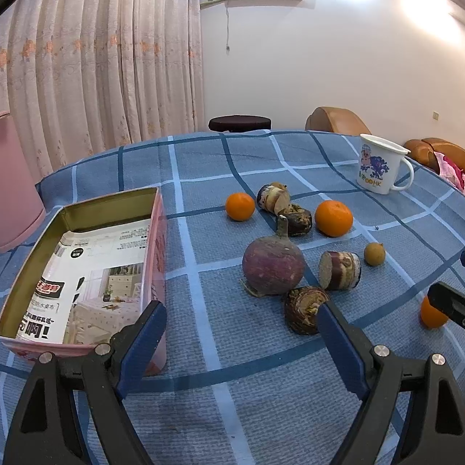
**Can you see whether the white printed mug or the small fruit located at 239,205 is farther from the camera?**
The white printed mug

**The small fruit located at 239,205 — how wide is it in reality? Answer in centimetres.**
Approximately 3.5cm

